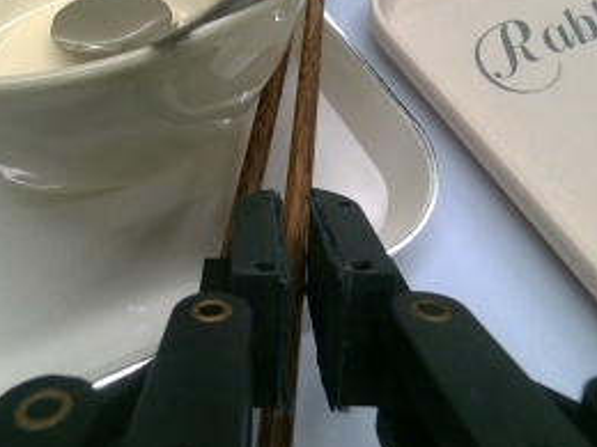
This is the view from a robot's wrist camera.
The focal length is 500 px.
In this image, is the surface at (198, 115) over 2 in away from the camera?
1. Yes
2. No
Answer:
1
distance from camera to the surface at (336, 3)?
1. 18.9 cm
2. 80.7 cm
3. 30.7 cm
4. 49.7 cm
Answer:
1
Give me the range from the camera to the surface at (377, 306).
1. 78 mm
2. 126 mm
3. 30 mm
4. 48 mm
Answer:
1
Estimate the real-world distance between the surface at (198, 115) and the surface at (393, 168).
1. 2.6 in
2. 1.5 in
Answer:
1
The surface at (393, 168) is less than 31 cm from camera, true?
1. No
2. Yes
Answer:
2
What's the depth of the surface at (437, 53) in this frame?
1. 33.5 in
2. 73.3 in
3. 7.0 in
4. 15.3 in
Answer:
3
